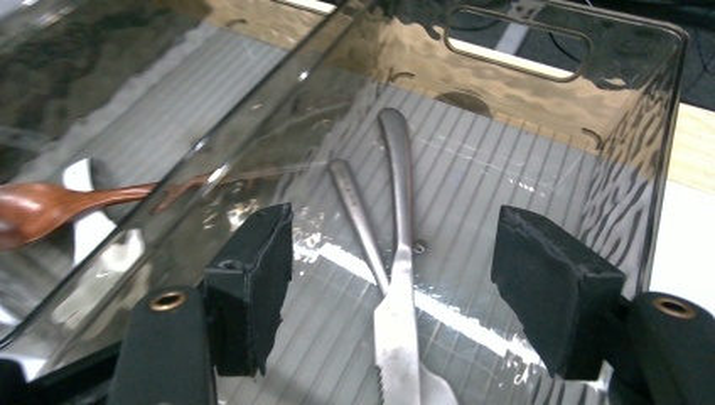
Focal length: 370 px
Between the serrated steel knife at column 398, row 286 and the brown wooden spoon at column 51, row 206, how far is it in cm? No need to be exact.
In the real scene, the brown wooden spoon at column 51, row 206 and the serrated steel knife at column 398, row 286 are separated by 20 cm, point to point.
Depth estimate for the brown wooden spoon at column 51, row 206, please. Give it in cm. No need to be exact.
The brown wooden spoon at column 51, row 206 lies at roughly 20 cm from the camera.
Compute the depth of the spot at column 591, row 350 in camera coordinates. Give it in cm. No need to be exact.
The depth of the spot at column 591, row 350 is 7 cm.
